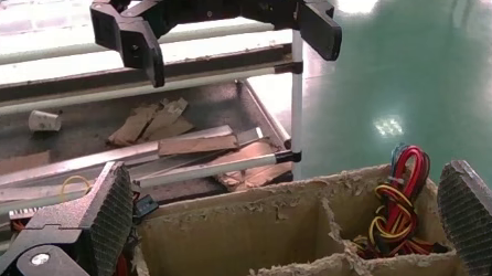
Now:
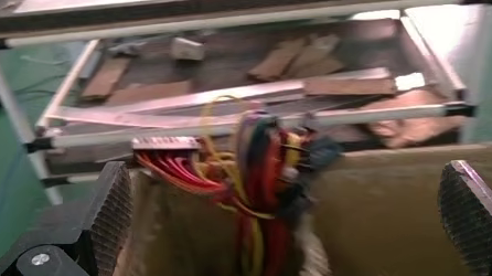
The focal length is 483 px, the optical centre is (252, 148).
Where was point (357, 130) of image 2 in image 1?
[208, 182]
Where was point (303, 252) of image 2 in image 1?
[136, 271]
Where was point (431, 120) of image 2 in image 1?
[268, 168]
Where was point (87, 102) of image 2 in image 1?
out of view
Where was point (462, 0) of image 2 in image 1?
[276, 71]
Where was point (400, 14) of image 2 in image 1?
[240, 78]
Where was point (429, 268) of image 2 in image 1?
out of view
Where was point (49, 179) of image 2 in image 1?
out of view
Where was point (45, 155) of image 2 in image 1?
out of view
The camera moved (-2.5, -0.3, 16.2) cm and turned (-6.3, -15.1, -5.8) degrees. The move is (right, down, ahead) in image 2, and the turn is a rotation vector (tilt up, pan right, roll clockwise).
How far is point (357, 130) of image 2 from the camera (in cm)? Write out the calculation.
Same point in image 1: (208, 182)
Lens distortion: small
With the camera's turn undone = (208, 182) rotated by (6.3, 15.1, 5.8) degrees = (336, 131)
Shift in x = 336 - 357 = -21 px
Pixels from centre = 336 - 252 = 84 px
Depth = (focal length * move right - pixels from centre * move ahead) / shift = (483 * (-2.5) - 84 * 16.2) / (-21) = (-1207.5 - 1360.8) / (-21) = -2568.3 / (-21) = 122.3 cm
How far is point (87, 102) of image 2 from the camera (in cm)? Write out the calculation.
Same point in image 1: out of view, so can't triangulate
Depth by eye ≈ 146.8 cm
